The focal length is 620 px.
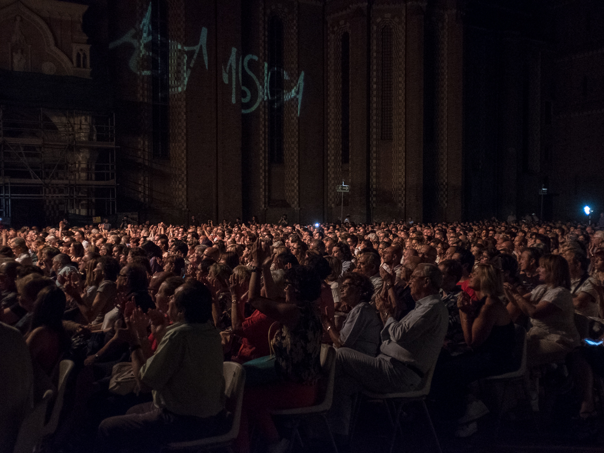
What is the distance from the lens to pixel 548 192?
42.0m

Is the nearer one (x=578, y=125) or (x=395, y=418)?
(x=395, y=418)

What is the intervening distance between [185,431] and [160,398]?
0.85 ft

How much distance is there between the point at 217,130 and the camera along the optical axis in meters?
30.7

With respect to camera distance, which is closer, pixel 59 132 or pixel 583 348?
pixel 583 348

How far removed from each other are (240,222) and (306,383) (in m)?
25.5

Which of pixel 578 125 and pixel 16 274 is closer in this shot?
pixel 16 274

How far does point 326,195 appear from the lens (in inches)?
1360

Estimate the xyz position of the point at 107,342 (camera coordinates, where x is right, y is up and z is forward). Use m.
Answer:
(-1.59, -0.95, 5.01)

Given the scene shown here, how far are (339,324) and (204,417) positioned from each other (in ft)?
7.91

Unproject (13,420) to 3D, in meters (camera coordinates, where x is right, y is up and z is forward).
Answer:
(-1.60, -1.08, 3.40)

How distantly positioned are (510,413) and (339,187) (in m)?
24.8

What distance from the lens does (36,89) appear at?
2491cm

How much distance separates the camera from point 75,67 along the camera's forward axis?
2644cm

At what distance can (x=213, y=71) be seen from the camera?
30.4 meters

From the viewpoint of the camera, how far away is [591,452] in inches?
203

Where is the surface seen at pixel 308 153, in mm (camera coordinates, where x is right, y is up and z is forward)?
(371, 4021, 33759)

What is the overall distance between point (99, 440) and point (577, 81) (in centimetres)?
4339

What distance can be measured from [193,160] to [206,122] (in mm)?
2056

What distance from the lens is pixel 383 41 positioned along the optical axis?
111ft

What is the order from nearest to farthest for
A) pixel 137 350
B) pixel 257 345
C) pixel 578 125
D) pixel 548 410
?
pixel 137 350 < pixel 257 345 < pixel 548 410 < pixel 578 125

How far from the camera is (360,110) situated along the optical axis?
110ft

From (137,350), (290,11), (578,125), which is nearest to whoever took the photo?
(137,350)
